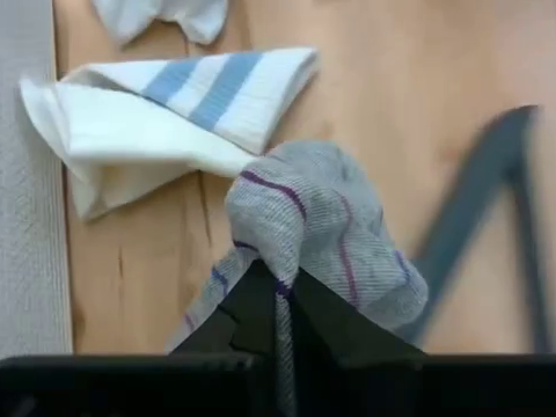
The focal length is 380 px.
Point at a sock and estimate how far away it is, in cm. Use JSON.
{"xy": [305, 214], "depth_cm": 10.6}
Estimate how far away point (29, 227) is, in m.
0.196
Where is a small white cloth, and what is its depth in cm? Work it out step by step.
Position in the image: (140, 122)
Opposite edges: (53, 149), (294, 96)
Size in pixels = sqrt((294 - 53)**2 + (149 - 96)**2) = 247 px
Real size ~ 14.4 cm
Depth = focal length * real size / size in pixels = 380 * 14.4 / 247 = 22.2 cm
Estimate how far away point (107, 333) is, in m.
0.233
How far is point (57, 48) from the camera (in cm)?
27.8
